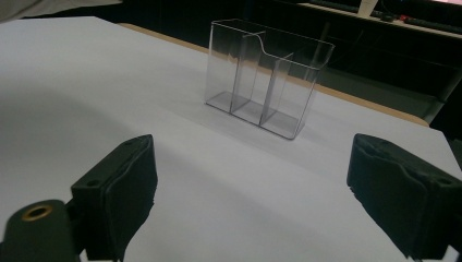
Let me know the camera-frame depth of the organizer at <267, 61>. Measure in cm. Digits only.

24.4

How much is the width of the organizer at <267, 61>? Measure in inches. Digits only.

4.9

